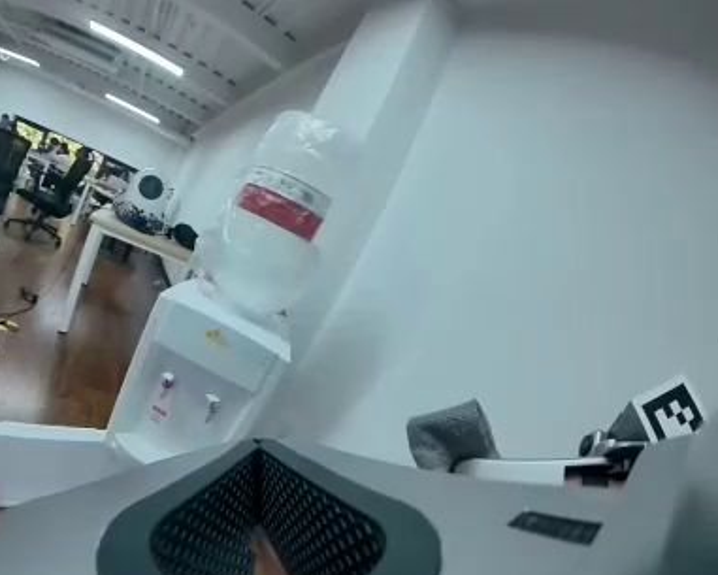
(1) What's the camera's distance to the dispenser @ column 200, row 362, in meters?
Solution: 0.491 m
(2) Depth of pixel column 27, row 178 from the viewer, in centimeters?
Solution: 141.7 cm
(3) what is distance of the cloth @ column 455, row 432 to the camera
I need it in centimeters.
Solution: 21.1 cm
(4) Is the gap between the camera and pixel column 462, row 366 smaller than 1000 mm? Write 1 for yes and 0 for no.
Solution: 1
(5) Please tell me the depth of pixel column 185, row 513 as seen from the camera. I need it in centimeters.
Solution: 5.0 cm
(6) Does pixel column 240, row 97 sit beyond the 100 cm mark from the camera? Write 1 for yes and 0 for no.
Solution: 1
